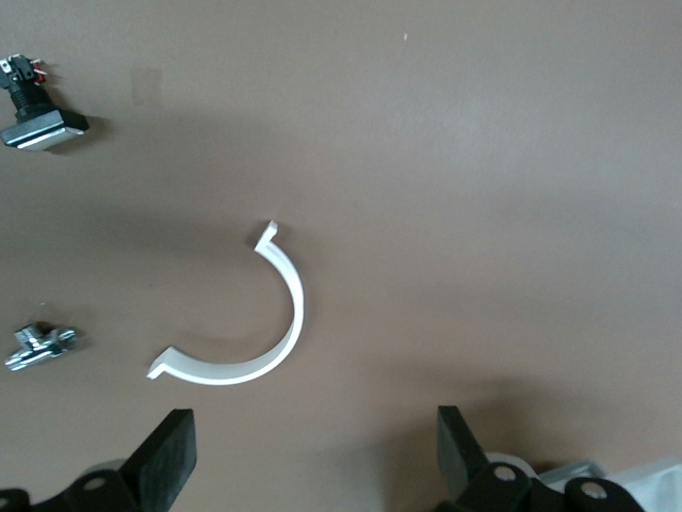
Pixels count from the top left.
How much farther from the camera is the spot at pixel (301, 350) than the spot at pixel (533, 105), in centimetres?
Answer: 5.8 cm
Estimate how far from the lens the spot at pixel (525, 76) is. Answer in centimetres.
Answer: 36.4 cm
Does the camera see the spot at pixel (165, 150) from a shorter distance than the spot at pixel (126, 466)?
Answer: No
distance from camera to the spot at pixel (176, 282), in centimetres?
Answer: 39.3 cm
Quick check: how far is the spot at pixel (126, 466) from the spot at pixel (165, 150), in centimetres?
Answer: 29.7 cm
